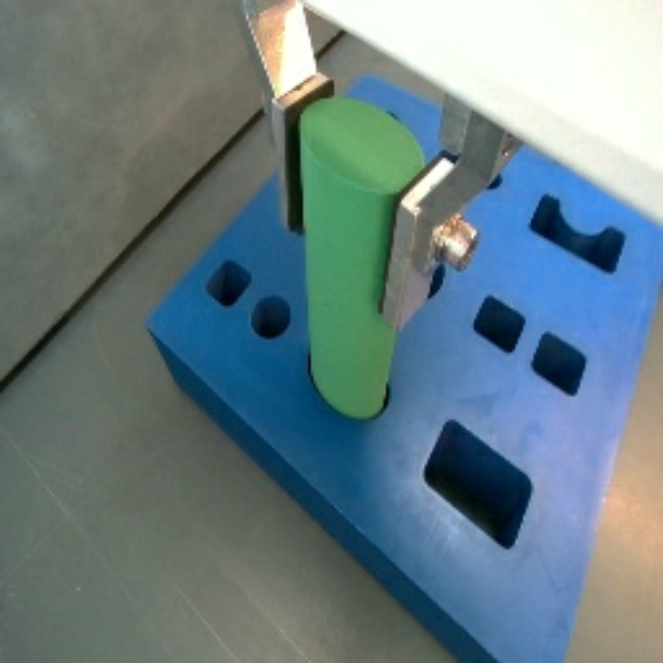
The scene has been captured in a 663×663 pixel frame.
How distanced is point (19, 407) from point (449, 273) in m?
0.284

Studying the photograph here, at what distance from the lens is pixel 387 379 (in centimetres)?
19.1

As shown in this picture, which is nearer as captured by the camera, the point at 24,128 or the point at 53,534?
the point at 53,534

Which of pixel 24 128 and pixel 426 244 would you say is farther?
pixel 24 128

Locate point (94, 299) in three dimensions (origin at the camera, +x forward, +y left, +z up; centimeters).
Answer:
(30.3, 17.2, 2.0)

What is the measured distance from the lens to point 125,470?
0.245 metres

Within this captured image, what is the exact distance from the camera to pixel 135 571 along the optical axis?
22.0cm

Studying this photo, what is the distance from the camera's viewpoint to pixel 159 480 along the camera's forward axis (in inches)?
9.50

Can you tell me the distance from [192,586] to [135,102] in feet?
0.893

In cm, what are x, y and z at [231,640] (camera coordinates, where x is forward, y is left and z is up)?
(20.4, 4.7, -11.7)

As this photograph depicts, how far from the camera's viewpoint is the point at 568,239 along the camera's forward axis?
0.830 feet

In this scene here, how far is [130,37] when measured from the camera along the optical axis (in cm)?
31.6

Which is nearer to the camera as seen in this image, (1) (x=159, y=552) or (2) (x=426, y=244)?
(2) (x=426, y=244)

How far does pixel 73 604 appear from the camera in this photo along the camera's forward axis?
0.214m

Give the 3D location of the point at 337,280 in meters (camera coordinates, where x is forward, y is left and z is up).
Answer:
(0.143, -0.005, 0.014)

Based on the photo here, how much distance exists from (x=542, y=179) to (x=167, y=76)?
295 mm

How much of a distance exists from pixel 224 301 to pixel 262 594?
0.132 meters

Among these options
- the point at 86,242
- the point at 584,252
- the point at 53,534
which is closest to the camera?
the point at 53,534

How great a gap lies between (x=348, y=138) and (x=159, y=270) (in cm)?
22.9

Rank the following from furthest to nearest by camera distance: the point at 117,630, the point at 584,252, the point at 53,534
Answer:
the point at 584,252
the point at 53,534
the point at 117,630

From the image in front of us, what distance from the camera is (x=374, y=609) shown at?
0.207 m

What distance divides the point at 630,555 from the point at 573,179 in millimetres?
172

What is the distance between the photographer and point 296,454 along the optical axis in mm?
192
